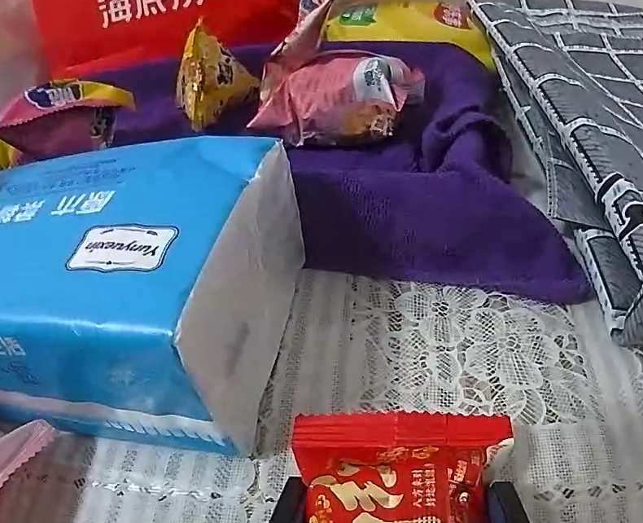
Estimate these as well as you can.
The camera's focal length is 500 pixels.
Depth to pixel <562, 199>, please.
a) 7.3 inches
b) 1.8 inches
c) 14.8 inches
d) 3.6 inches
a)
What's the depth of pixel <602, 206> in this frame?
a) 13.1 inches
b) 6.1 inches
b)
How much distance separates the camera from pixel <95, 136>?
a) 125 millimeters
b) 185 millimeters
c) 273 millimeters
c)
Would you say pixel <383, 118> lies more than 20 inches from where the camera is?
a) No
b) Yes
a)
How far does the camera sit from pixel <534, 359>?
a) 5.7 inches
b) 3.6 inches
a)
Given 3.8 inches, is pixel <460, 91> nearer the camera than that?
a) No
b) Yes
a)
